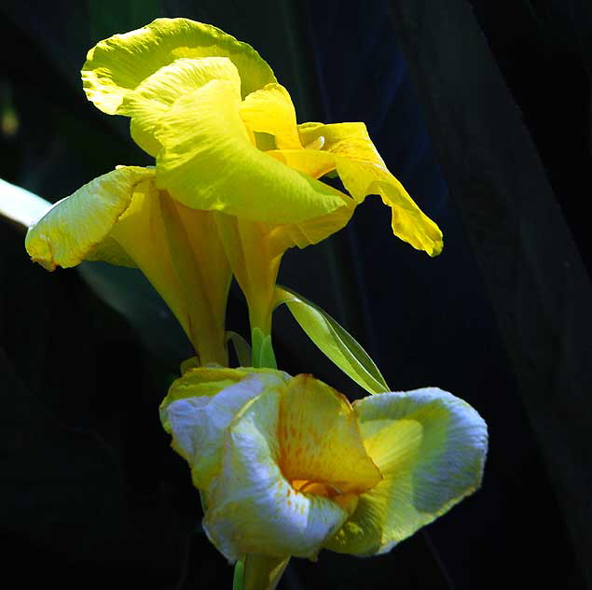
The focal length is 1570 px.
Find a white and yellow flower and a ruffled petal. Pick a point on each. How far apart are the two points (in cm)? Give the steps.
White and yellow flower: at (318, 460), depth ≈ 38.8 cm
Ruffled petal: at (160, 52), depth ≈ 45.2 cm
Difference across the image ≈ 11.9 cm
Depth difference = 45.2 − 38.8 = 6.4 cm
Distance = √(difference across the image² + depth difference²) = √(11.9² + 6.4²) = 13.5 cm
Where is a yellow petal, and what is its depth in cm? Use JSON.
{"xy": [230, 162], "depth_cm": 39.5}
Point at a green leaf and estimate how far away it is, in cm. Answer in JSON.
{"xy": [333, 341], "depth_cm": 44.8}
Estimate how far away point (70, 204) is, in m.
0.425
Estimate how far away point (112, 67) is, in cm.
44.7
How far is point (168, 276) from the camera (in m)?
0.464
